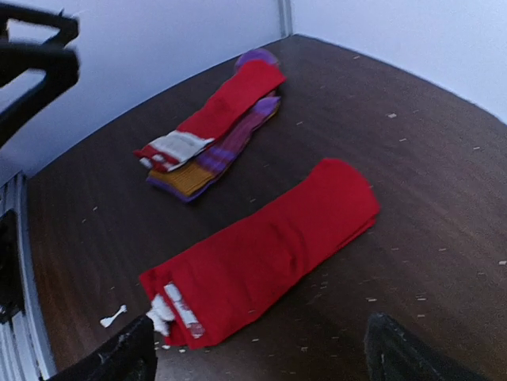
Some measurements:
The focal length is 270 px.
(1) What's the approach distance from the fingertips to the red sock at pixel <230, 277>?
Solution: Around 11 cm forward.
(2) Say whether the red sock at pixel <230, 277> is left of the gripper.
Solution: Yes
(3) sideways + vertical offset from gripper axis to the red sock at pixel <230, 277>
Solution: Go 2 cm left and 7 cm down.
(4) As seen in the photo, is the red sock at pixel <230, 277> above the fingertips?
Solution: Yes.
